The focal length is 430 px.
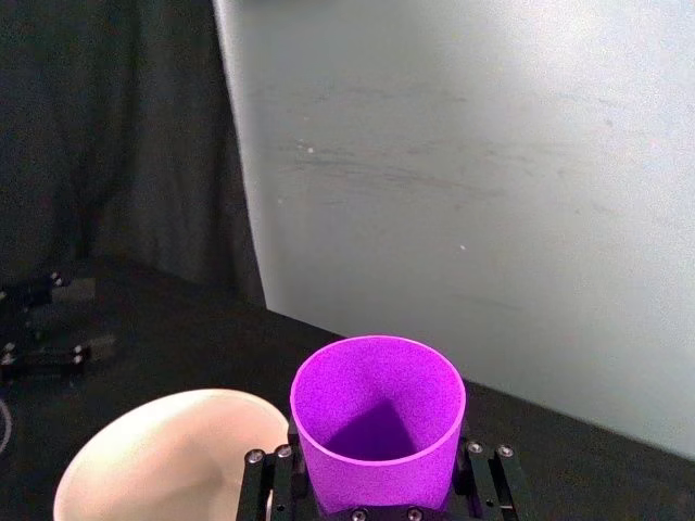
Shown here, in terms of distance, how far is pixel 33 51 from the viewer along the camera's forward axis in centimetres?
68.6

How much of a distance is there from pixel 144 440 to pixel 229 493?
0.236 ft

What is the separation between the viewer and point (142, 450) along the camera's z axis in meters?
0.293

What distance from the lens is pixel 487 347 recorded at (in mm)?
757

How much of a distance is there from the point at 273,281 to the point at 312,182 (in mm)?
278

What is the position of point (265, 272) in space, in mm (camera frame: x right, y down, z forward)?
(-193, 28, 1020)

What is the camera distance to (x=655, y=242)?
57.1 centimetres

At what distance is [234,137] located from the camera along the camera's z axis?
2.700 ft

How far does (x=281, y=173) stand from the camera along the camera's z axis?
35.31 inches

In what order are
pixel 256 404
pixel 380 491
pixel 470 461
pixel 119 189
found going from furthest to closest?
pixel 119 189 > pixel 256 404 > pixel 470 461 > pixel 380 491

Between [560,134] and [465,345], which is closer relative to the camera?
[560,134]

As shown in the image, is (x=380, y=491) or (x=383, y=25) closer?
(x=380, y=491)

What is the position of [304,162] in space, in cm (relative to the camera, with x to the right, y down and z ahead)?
(-8.4, -19.8, 85.6)

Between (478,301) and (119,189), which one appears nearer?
(478,301)

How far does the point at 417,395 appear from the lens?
155 millimetres

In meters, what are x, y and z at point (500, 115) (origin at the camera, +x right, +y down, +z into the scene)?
(0.227, -0.216, 0.630)

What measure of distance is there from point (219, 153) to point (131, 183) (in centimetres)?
18.2

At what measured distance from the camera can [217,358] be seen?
1.614 ft

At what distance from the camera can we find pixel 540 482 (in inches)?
13.18

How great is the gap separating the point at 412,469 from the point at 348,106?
2.410 feet

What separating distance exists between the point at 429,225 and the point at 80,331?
550mm

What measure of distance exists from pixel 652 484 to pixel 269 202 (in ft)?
2.605

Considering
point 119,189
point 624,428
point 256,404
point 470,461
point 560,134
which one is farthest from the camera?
point 119,189
